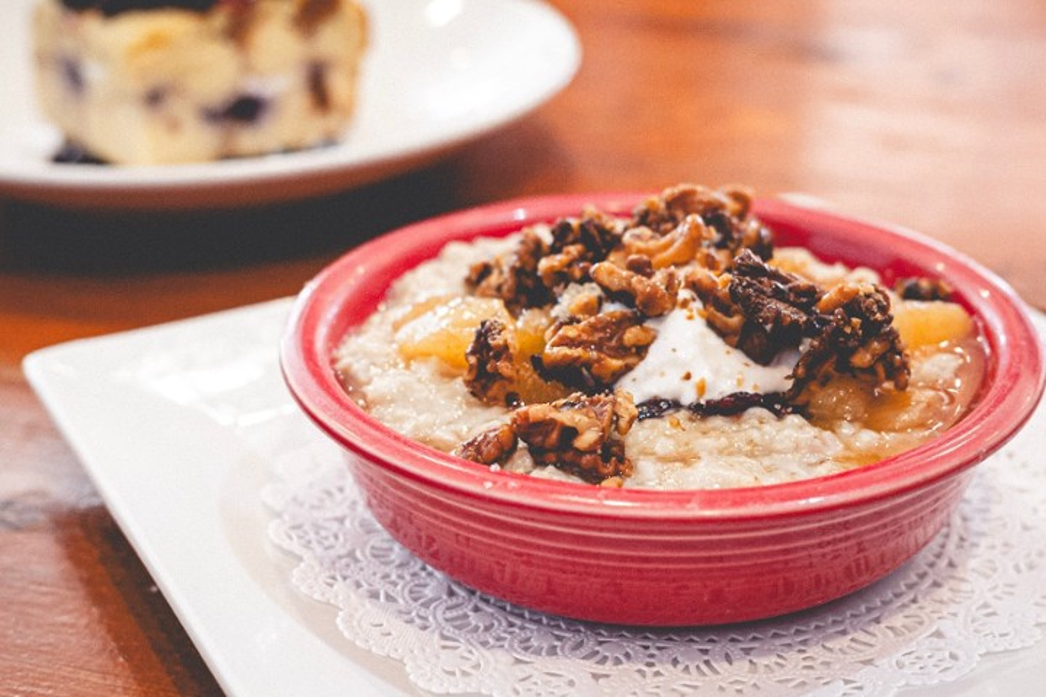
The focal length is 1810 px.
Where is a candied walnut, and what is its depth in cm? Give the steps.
Location: (714, 219)
Edge pixels: (644, 202), (772, 235)
Size in the image = √((772 − 644)² + (235 − 202)²) = 132 px
Physical size ≈ 3.1 cm
Distance = focal length × physical size ÷ size in the image = 1810 × 3.1 ÷ 132 = 42.5 cm
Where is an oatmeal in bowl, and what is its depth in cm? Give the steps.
Location: (664, 395)
Edge pixels: (292, 389), (1036, 401)
Size in the image = √((1036 − 292)² + (401 − 389)²) = 744 px
Physical size ≈ 15.7 cm
Distance = focal length × physical size ÷ size in the image = 1810 × 15.7 ÷ 744 = 38.2 cm
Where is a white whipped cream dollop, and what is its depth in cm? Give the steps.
Location: (700, 363)
Edge pixels: (629, 371), (791, 371)
Size in the image = 791 − 629 = 162 px
Physical size ≈ 3.4 cm
Distance = focal length × physical size ÷ size in the image = 1810 × 3.4 ÷ 162 = 38.0 cm
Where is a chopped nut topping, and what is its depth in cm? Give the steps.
Location: (650, 289)
Edge pixels: (467, 355), (946, 285)
Size in the image = √((946 − 467)² + (355 − 285)²) = 484 px
Physical size ≈ 10.4 cm
Distance = focal length × physical size ÷ size in the image = 1810 × 10.4 ÷ 484 = 38.9 cm
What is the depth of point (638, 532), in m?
0.344
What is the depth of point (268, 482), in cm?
42.6
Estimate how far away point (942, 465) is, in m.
0.354
